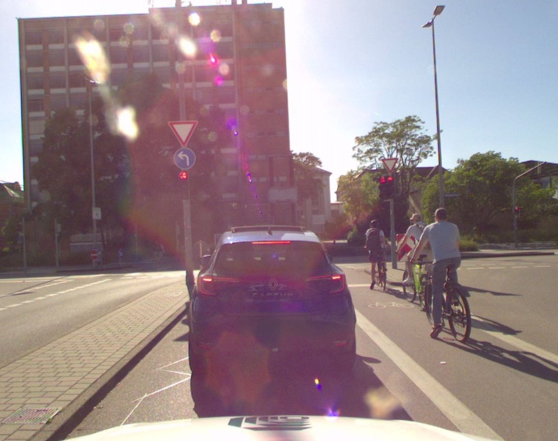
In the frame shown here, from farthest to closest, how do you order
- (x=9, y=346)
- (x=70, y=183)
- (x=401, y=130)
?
(x=401, y=130) → (x=70, y=183) → (x=9, y=346)

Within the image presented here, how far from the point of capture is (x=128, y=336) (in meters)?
6.68

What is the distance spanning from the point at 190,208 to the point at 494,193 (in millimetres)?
29320

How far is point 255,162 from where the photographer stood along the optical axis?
79.9 meters

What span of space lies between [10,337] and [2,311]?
12.2 ft

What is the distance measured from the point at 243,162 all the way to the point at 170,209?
30201mm

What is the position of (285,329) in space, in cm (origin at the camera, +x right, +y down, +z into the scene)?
(5, 108, 497)

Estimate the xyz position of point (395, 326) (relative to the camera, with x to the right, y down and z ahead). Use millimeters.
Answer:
(1767, 1621, 7703)

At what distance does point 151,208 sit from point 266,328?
1891 inches

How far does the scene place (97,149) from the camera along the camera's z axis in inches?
1952

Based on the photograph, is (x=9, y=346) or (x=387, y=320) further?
(x=387, y=320)

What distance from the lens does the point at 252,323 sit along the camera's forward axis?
5.06 metres

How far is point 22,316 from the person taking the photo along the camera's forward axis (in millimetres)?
9829

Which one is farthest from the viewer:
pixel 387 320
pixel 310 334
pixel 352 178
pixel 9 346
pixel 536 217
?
pixel 352 178

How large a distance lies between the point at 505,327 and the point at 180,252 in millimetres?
45624

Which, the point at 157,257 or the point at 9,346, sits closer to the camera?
the point at 9,346

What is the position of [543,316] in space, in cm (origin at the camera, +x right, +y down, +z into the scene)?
(447, 161, 858)

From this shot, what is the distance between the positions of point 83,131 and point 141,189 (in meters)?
8.29

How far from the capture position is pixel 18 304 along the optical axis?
12.1 m

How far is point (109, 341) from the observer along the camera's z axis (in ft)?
21.2

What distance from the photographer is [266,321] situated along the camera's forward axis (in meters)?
4.90

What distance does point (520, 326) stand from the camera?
7.65 metres

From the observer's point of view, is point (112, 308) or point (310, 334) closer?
point (310, 334)
